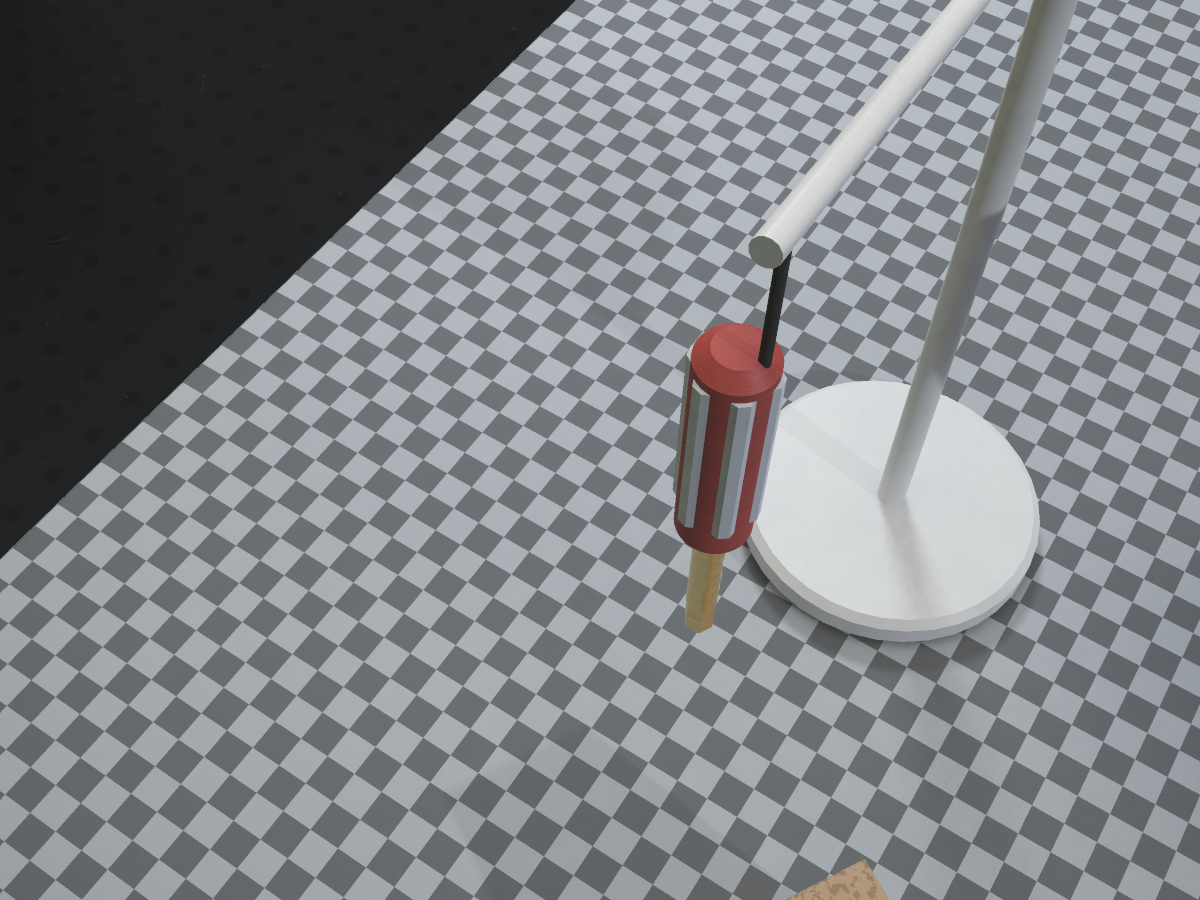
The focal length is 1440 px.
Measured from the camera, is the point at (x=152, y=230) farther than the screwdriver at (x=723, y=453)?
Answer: Yes.
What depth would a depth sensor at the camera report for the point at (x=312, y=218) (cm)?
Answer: 168.8
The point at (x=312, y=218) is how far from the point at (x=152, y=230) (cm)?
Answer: 18.4
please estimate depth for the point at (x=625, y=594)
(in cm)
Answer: 53.0
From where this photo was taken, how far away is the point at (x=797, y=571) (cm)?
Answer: 52.0
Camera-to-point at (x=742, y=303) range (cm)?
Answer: 61.0
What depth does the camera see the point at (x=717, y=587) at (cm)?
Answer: 30.1
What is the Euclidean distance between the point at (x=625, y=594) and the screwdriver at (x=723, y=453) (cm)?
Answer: 28.4
